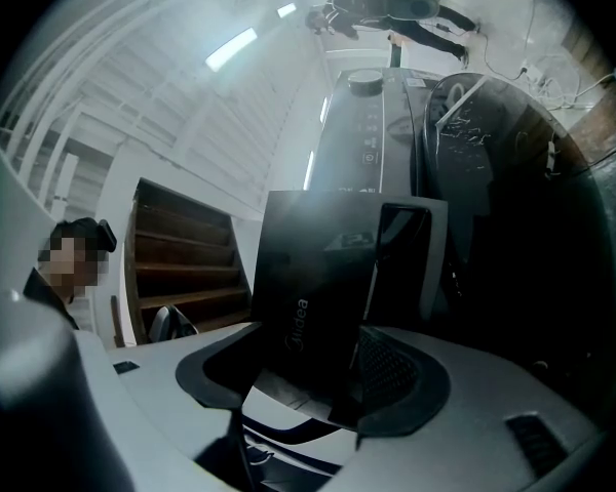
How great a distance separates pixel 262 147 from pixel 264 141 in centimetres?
12.1

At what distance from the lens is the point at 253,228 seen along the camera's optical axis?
1973mm

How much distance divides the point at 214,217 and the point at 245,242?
0.525 metres

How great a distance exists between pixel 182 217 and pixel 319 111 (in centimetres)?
478.6

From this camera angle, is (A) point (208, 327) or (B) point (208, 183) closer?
(A) point (208, 327)

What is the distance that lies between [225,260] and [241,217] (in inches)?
25.87

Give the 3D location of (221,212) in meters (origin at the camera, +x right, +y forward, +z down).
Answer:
(-1.147, 1.881, -0.437)

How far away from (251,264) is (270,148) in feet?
7.432

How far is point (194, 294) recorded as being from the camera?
1188mm

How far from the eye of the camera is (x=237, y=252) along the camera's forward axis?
187.3 cm

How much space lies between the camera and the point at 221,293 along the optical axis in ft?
4.685

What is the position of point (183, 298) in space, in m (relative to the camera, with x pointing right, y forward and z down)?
(-1.021, 1.043, 0.430)

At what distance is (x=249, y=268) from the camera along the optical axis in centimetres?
182.0

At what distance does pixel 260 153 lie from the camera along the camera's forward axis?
7.974 ft

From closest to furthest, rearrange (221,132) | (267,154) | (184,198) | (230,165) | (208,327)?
1. (208,327)
2. (184,198)
3. (221,132)
4. (230,165)
5. (267,154)

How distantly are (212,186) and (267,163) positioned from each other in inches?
58.76

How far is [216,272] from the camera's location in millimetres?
1480

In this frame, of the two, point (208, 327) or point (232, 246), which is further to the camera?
point (232, 246)

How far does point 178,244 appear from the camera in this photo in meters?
1.174

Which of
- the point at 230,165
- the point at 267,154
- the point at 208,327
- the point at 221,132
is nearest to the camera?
the point at 208,327

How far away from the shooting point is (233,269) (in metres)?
1.725

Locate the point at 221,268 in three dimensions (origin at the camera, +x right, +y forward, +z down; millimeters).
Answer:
(-950, 1572, 241)

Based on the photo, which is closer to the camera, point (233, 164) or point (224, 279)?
point (224, 279)
